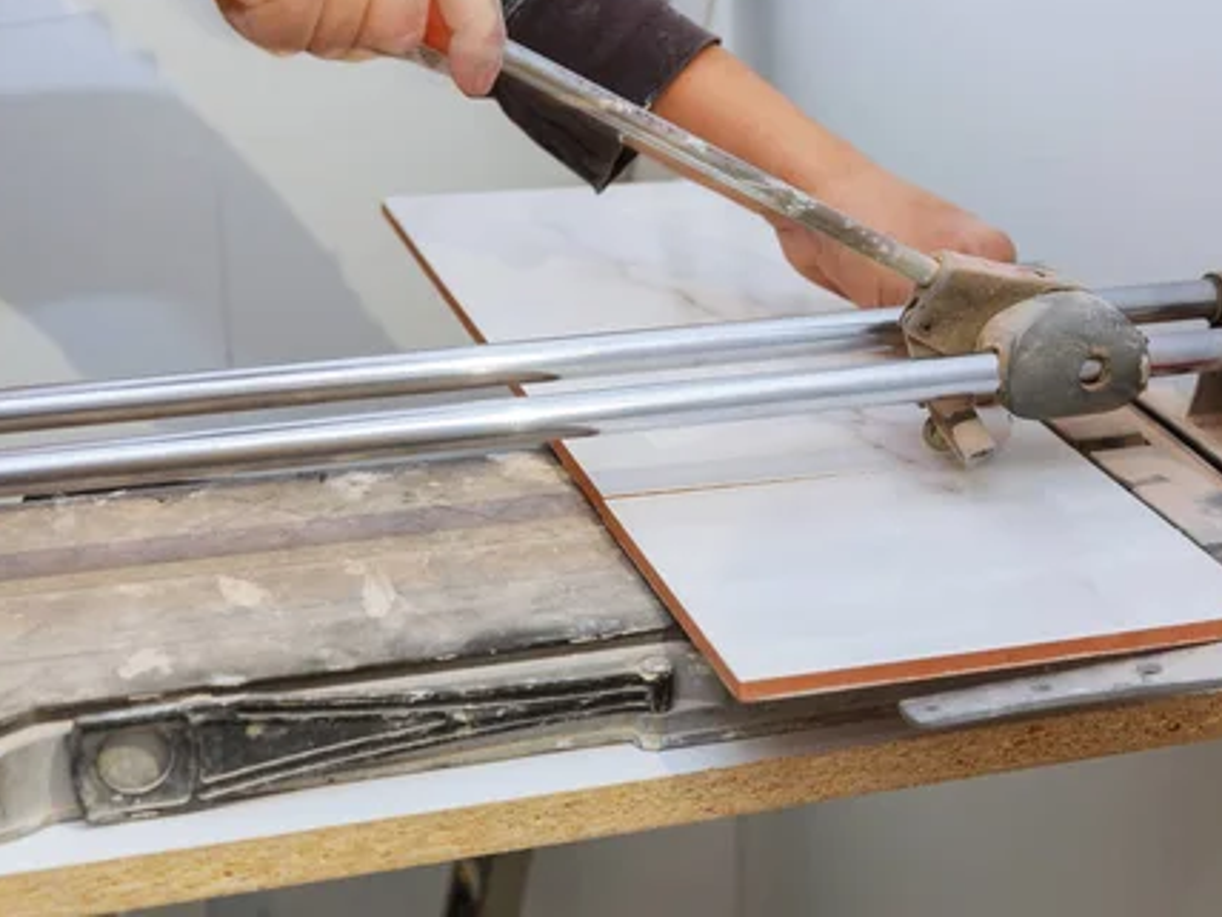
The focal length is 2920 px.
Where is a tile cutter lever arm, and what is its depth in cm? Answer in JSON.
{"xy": [949, 284], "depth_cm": 127.6}
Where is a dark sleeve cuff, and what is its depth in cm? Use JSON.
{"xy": [601, 52], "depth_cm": 154.4}
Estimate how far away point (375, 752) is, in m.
1.123
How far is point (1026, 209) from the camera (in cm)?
161.1
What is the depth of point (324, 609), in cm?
116.0
